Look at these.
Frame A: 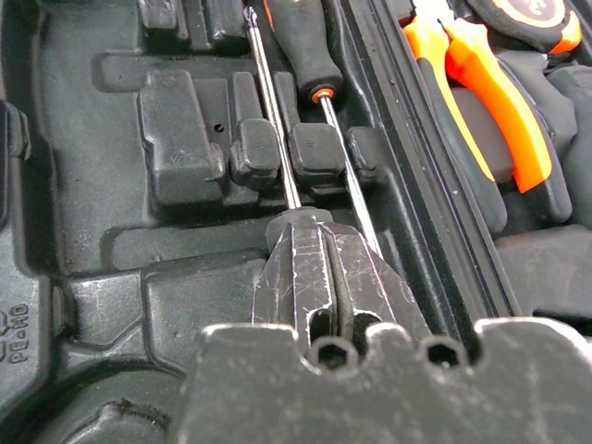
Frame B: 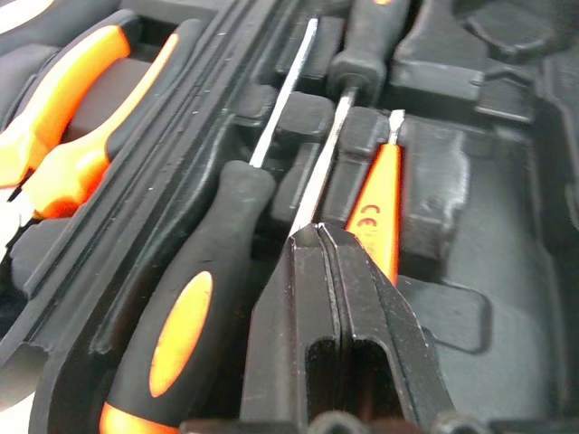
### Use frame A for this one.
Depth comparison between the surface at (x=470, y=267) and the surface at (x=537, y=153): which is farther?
the surface at (x=537, y=153)

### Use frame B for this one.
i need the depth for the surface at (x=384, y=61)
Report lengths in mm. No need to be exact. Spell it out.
one hundred forty-one millimetres

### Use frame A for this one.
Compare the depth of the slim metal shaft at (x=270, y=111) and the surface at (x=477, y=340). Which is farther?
the slim metal shaft at (x=270, y=111)

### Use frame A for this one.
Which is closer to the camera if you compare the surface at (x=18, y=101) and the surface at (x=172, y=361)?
the surface at (x=172, y=361)

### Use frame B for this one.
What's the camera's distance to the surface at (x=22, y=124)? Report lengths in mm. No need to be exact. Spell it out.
one hundred eighteen millimetres

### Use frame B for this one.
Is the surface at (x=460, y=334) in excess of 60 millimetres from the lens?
yes

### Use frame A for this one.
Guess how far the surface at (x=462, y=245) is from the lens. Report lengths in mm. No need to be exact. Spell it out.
one hundred twenty-seven millimetres

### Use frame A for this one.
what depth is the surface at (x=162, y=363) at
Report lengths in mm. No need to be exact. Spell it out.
ninety-seven millimetres

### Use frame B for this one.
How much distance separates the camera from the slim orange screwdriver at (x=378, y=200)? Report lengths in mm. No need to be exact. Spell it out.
one hundred eleven millimetres

